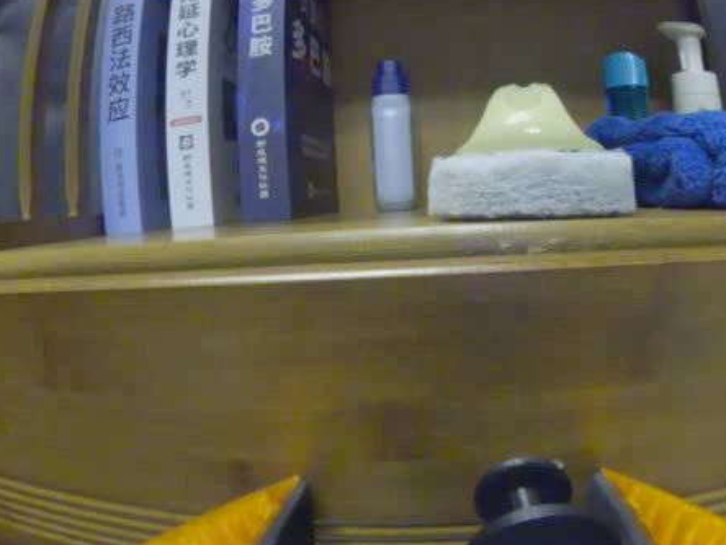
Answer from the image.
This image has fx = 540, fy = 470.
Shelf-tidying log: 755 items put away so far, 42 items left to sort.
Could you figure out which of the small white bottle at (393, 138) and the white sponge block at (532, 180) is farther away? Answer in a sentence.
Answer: Of the small white bottle at (393, 138) and the white sponge block at (532, 180), the one sitting further away is the small white bottle.
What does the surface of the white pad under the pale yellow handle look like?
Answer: Fuzzy and fleecy
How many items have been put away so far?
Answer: 755 items
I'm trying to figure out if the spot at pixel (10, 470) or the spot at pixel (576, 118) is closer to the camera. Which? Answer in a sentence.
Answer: Measured from the camera, the closer of the spot at pixel (10, 470) and the spot at pixel (576, 118) is the spot at pixel (10, 470).
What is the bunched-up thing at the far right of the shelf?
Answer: It is a blue cloth that looks like a towel.
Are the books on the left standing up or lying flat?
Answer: Standing upright
